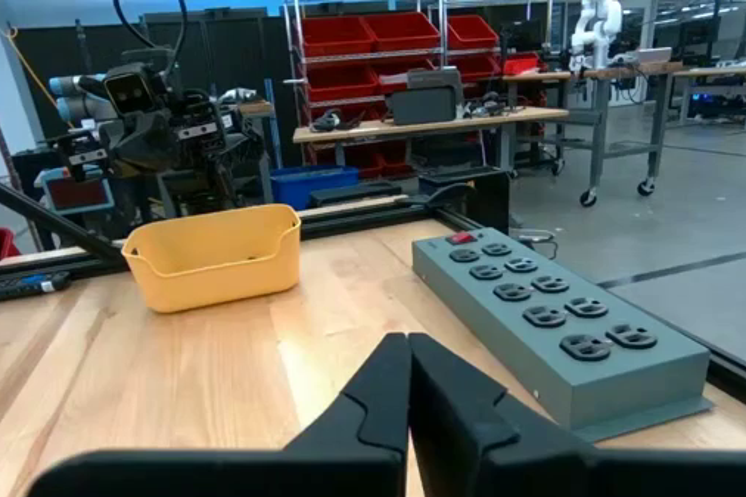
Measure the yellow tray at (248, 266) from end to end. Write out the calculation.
Physical size ~ 18.0 cm
Edge pixels: (134, 272), (299, 241)
Size in pixels = sqrt((299 - 134)**2 + (272 - 241)**2) = 168 px
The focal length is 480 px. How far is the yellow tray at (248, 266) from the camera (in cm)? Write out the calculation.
Depth = focal length * physical size / size in pixels = 480 * 18.0 / 168 = 51.4 cm
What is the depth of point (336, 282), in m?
0.590
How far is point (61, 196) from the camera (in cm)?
226.6
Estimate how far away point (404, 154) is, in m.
3.270
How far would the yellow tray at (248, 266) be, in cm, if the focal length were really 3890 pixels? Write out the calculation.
Depth = focal length * physical size / size in pixels = 3890 * 18.0 / 168 = 416.8 cm
